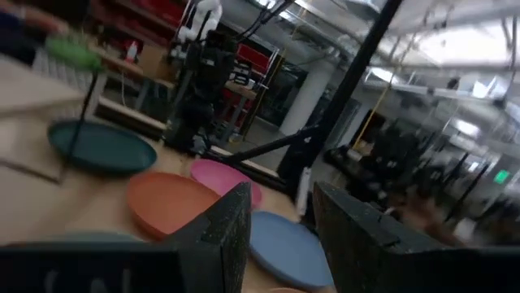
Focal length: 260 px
**Question:** To center the gripper on the orange plate at (166, 198), go left or right?
**Answer:** left

**Question:** How much more must the gripper move forward for its fingers to be level with the orange plate at (166, 198)? Answer in millimeters.
**Answer:** about 338 millimetres

